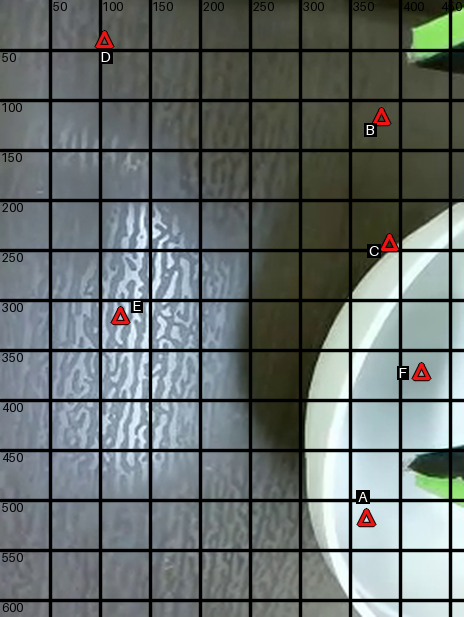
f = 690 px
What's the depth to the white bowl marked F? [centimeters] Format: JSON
{"answer_cm": 16.4}
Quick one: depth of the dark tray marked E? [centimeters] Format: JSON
{"answer_cm": 16.1}
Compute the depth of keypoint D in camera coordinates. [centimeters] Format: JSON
{"answer_cm": 15.0}
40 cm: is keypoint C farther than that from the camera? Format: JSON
{"answer": false}
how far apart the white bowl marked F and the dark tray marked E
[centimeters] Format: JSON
{"answer_cm": 7.4}
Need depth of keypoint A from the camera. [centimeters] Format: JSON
{"answer_cm": 15.5}
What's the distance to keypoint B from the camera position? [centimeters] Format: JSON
{"answer_cm": 17.0}
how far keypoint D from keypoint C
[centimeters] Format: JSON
{"answer_cm": 8.8}
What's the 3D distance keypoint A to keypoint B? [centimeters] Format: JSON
{"answer_cm": 10.0}
